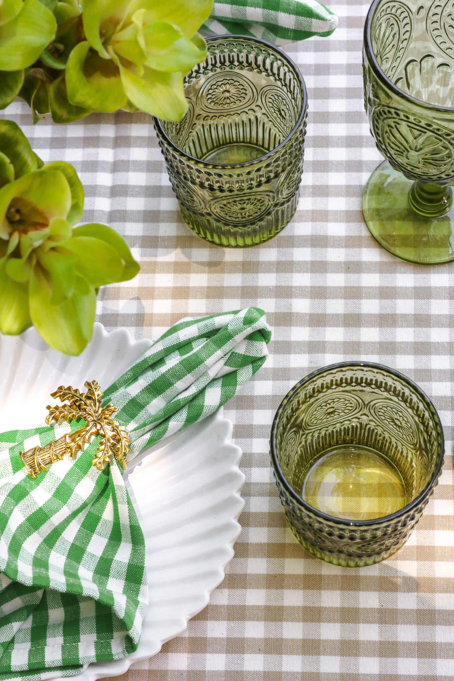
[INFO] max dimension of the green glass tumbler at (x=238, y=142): 12.3 cm
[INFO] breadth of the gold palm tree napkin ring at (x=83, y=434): 5.0 cm
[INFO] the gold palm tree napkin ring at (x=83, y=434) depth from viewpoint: 59.5 cm
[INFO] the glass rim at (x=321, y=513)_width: 8.6 cm
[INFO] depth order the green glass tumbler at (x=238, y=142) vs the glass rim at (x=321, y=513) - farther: the green glass tumbler
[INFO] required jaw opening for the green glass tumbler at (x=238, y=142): 8.6 cm
